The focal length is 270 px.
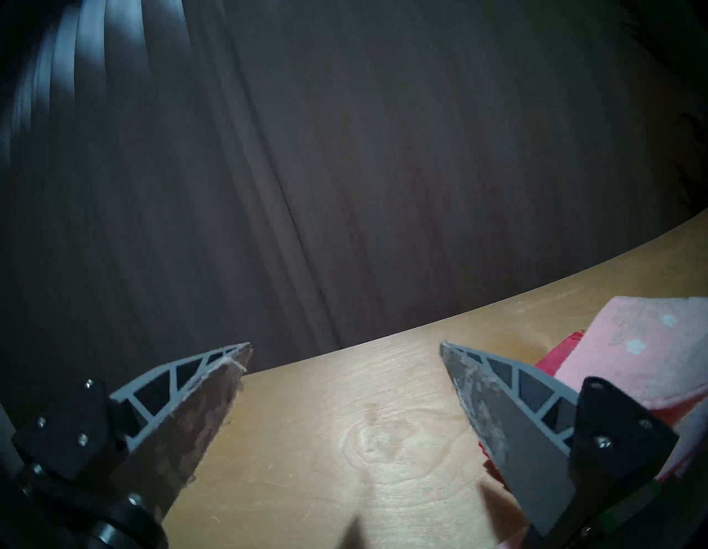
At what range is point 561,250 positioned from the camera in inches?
34.31

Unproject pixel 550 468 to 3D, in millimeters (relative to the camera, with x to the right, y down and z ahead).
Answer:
(46, 44, 49)

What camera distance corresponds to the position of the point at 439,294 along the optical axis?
3.108 feet

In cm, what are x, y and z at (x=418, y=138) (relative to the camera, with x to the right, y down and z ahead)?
(21.9, -43.2, 83.2)

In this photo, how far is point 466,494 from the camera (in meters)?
0.153

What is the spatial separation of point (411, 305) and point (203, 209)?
807 millimetres

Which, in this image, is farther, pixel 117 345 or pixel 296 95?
pixel 117 345

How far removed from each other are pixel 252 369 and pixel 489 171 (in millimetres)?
1111

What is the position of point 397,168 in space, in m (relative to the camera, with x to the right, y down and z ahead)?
(0.155, -0.339, 0.861)

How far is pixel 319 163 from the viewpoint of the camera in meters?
0.870

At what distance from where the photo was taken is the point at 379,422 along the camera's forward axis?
0.802ft

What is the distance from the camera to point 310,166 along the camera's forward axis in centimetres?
87.3

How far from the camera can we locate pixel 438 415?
229mm

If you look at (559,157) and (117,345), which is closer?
(559,157)

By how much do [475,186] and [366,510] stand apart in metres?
0.912

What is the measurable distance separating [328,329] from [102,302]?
0.973 metres

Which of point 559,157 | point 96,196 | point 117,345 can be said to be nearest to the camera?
point 559,157

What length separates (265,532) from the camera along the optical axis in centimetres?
16.3

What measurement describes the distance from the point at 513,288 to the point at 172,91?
140.8cm

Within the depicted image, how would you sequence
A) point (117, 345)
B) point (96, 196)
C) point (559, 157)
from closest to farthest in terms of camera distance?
point (559, 157) < point (96, 196) < point (117, 345)

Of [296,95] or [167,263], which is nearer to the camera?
[296,95]

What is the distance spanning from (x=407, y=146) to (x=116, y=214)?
3.625 ft

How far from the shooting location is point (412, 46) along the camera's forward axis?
76.4cm
